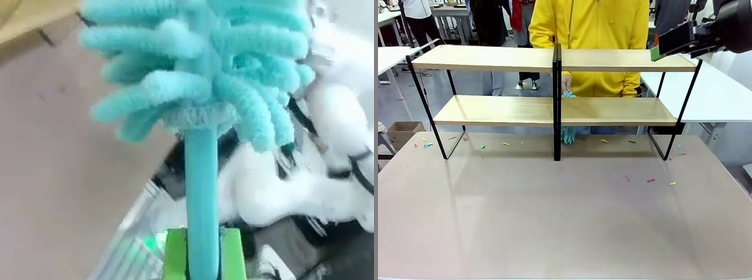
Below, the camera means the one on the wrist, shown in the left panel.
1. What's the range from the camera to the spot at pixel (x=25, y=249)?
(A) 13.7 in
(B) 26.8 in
(B)
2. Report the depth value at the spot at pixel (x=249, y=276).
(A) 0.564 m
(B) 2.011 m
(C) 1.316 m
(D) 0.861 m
(C)
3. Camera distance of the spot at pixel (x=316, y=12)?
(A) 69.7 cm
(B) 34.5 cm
(A)
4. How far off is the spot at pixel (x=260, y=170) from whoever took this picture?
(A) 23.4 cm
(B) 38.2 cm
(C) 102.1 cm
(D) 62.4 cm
(C)
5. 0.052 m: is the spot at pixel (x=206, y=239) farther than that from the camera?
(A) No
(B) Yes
(B)
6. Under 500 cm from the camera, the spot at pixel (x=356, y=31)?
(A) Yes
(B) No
(A)
